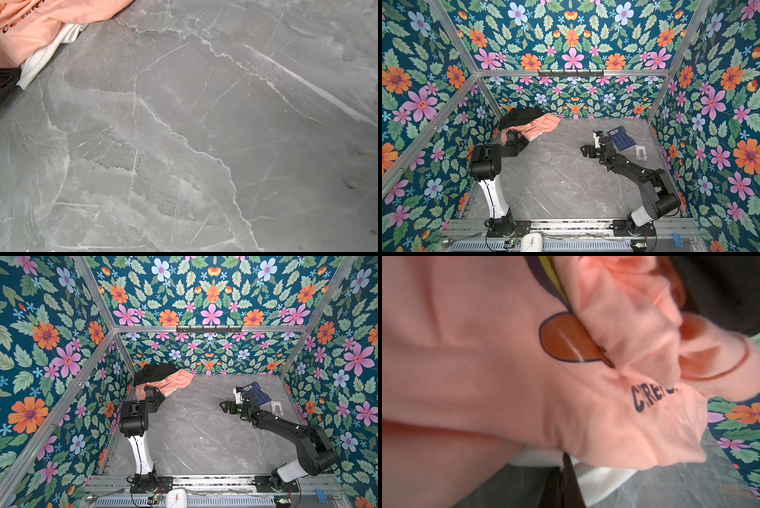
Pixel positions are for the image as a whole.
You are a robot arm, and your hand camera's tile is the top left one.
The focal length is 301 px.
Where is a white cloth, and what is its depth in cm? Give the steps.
Location: (45, 59)
Endpoints: (17, 83), (76, 24)
Apparent size = sqrt((76 - 17)^2 + (83 - 24)^2) = 83 px
Real size ≈ 12.1 cm
Distance = focal length * real size / apparent size = 301 * 12.1 / 83 = 43.9 cm
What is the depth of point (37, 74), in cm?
44.5
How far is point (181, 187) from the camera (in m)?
0.257
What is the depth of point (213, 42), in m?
0.302
